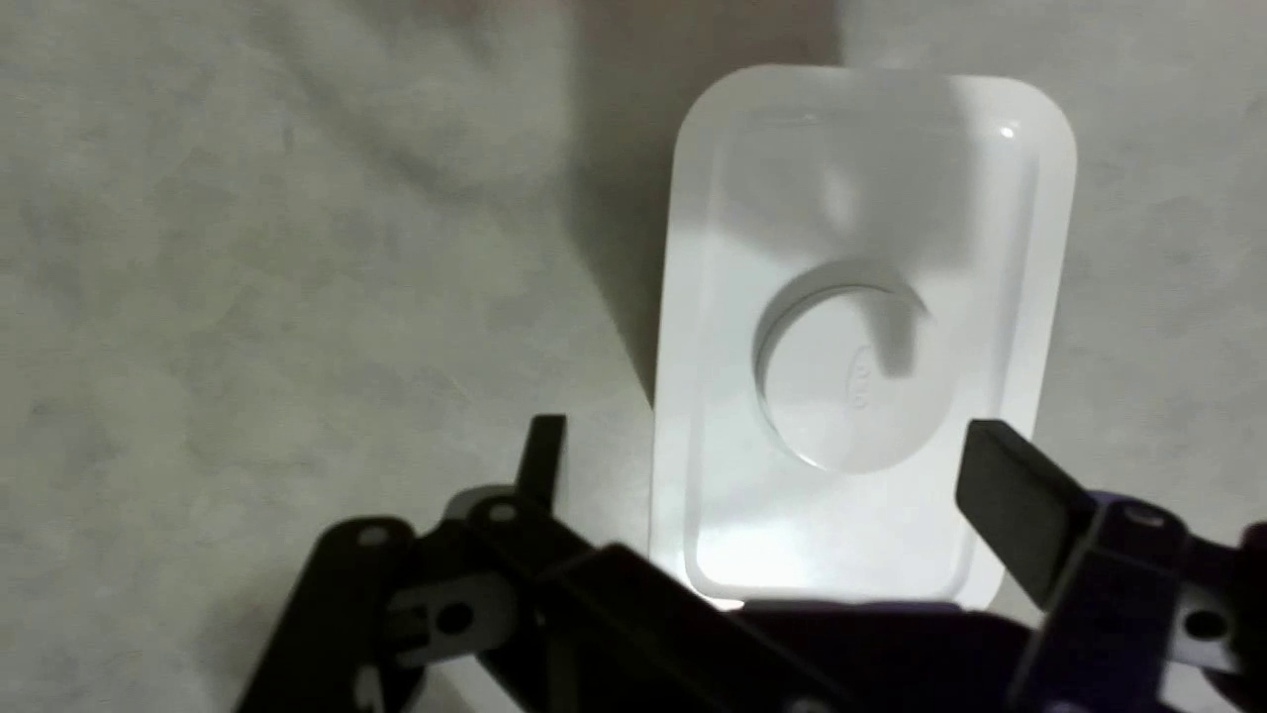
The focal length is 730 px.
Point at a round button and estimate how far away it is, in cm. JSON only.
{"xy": [855, 374], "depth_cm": 19.7}
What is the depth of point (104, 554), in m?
0.399
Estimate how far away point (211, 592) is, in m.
0.403
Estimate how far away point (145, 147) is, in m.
0.352
